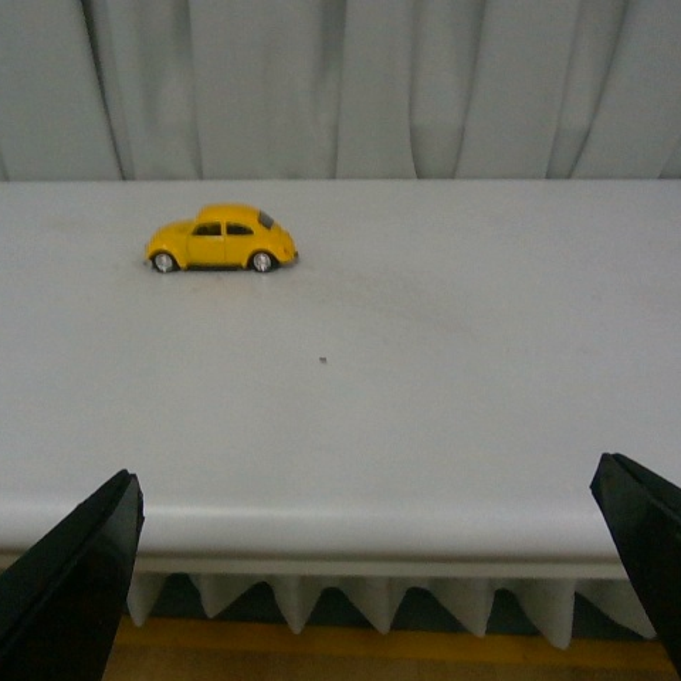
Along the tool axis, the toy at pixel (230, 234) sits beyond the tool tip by 15.0 inches.
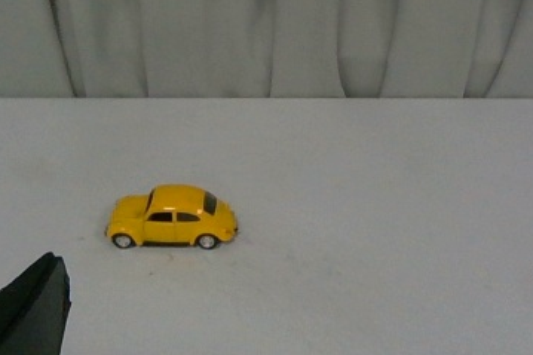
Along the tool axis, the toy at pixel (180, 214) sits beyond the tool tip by 11.2 inches.
